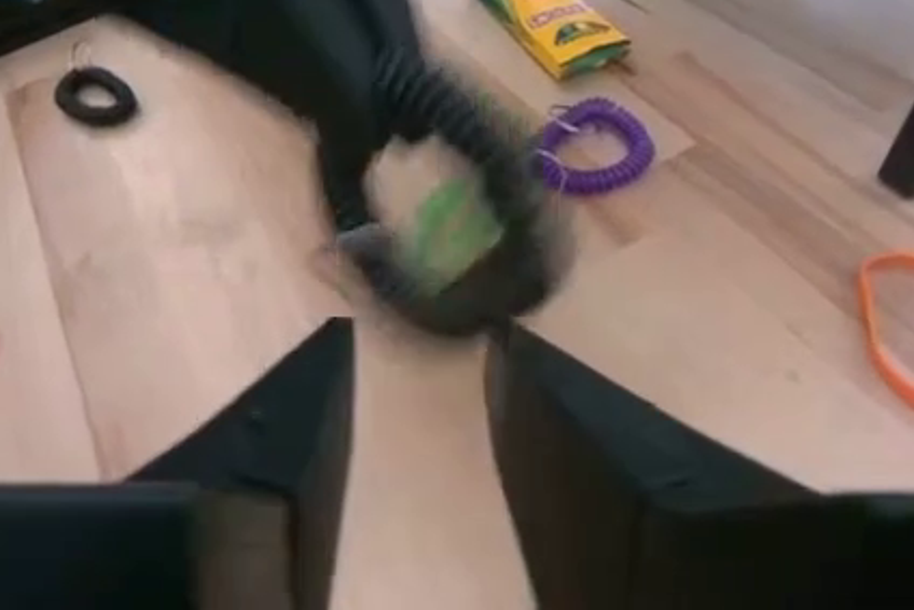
In gripper coordinates, the offset from the fingertips to the black coil seen at 460,123 is 0.01 metres right, 0.03 metres up and 0.02 metres forward.
